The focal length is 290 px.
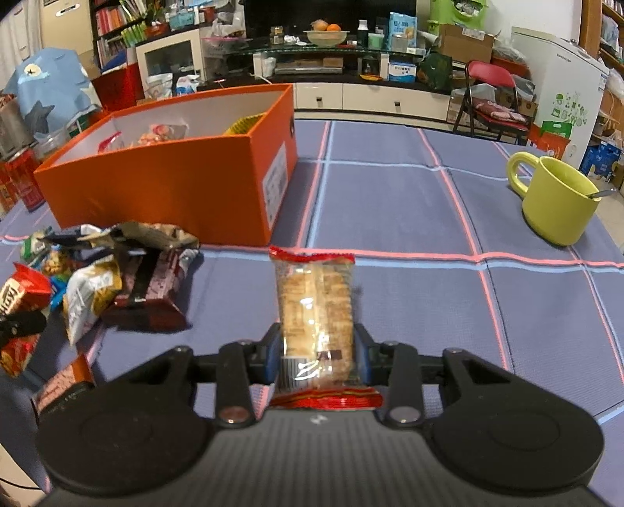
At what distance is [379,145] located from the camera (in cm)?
39.3

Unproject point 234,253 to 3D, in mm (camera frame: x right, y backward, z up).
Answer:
(-75, -241, 5)

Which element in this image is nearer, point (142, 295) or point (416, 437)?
point (416, 437)

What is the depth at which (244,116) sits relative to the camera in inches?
12.40

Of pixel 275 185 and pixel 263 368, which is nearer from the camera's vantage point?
pixel 263 368

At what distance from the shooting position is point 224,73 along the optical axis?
4.644 feet

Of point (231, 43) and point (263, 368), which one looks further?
point (231, 43)

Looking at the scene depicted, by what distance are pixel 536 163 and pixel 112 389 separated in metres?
0.39

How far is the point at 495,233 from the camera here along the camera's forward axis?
260 millimetres

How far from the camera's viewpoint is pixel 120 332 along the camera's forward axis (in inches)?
7.13

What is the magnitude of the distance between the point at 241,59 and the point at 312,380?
182.5cm

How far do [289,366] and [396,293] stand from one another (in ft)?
0.39

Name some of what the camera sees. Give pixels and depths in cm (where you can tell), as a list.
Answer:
- checked tablecloth (389,203): 29.1 cm
- orange box (163,195): 21.0 cm
- green mug (557,203): 22.4 cm
- clear cracker packet (314,312)

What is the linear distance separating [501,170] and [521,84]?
134.5 cm

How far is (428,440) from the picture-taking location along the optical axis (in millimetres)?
48

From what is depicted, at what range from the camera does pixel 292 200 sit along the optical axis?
295 mm

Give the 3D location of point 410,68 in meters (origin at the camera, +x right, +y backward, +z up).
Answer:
(0.449, -1.188, 0.965)

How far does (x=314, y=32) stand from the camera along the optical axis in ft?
3.84
